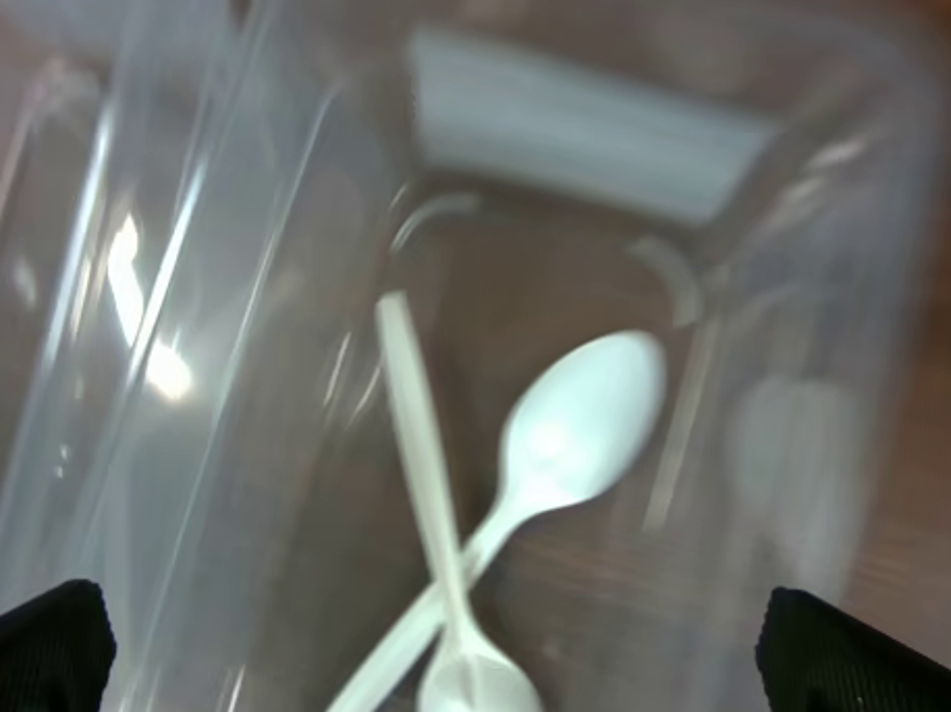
Looking from the camera, on which side of the white spoon at column 580, row 422 would you find the white utensil handle at column 401, row 646, right or left?
Answer:
left
In the camera image, which way does the gripper travel when it goes straight from the white utensil handle at column 401, row 646 over to the white spoon at column 580, row 422: right or left?
Answer:
right
